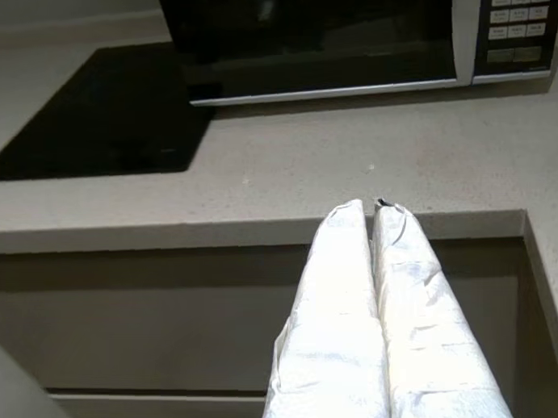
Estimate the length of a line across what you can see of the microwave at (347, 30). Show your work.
Real size ≈ 47.3 cm
Opposite edges: (169, 30), (556, 30)
Size in pixels = 556 - 169 = 387 px
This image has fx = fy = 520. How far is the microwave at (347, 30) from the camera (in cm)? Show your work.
Distance = focal length * real size / size in pixels = 520 * 47.3 / 387 = 63.6 cm
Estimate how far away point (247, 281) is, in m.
0.650
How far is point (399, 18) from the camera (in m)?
0.621
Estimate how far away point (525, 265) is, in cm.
56.1
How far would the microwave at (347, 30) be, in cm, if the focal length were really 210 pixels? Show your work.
Distance = focal length * real size / size in pixels = 210 * 47.3 / 387 = 25.7 cm
